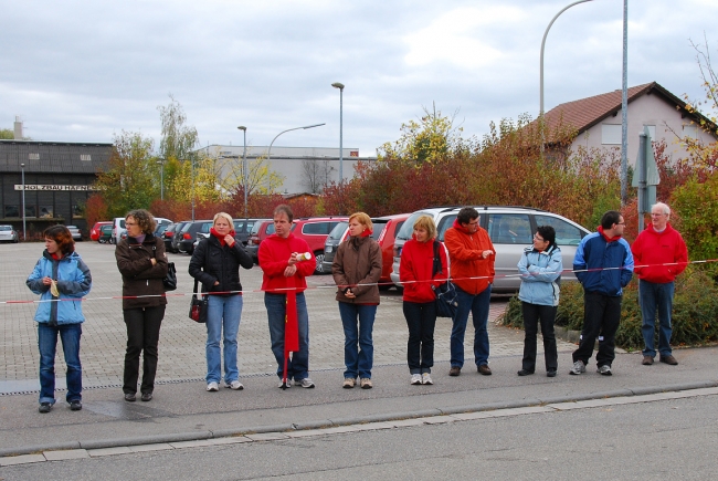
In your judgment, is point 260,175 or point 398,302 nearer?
point 398,302

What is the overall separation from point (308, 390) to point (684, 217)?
7.83 m

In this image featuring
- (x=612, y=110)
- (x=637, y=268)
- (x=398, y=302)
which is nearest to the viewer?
(x=637, y=268)

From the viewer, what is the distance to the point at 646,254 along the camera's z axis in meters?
10.0

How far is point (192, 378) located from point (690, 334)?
6.52m

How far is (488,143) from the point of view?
24.1 metres

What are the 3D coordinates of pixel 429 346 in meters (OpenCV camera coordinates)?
(0.74, 1.12, 8.91)

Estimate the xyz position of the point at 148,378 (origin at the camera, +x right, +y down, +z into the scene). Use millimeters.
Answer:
(-2028, 1331, 8133)

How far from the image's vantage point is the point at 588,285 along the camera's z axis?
31.2 feet

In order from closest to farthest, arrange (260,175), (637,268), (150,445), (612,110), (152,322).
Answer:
1. (150,445)
2. (152,322)
3. (637,268)
4. (612,110)
5. (260,175)

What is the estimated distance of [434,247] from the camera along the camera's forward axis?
29.5 feet

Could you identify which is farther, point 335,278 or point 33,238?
point 33,238

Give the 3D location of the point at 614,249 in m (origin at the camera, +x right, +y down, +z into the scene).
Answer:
(2.87, 0.10, 9.47)

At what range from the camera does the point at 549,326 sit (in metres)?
9.41

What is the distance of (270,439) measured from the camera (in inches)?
271

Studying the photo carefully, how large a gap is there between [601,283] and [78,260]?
219 inches

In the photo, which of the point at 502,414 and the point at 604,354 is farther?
the point at 604,354

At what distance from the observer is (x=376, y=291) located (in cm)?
877

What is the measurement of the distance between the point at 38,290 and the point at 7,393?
1.35m

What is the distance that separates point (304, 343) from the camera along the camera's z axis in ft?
28.7

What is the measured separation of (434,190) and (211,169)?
42.6 m

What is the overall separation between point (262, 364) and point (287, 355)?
1553 millimetres

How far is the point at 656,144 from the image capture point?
3434 cm
